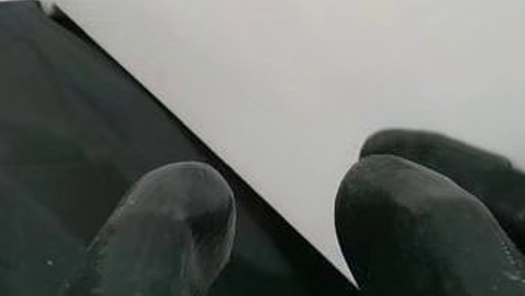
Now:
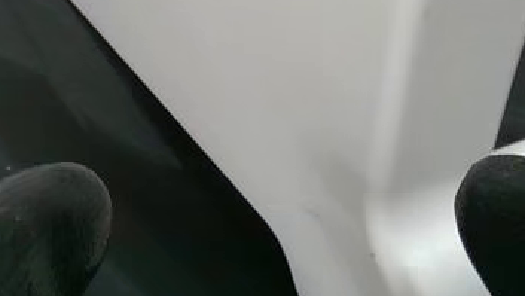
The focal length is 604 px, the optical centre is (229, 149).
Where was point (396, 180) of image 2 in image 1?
out of view
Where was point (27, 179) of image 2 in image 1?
on the gripper
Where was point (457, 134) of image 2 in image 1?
hidden
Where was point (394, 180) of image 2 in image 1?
out of view
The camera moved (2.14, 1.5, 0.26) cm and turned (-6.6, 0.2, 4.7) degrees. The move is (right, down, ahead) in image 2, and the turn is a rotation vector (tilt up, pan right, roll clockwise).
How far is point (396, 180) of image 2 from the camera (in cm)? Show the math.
Match in image 1: out of view, so can't triangulate
Estimated depth ≈ 13.9 cm
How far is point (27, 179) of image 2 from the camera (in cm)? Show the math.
Match in image 1: it moves with the camera, so can't triangulate
Estimated depth ≈ 8.4 cm
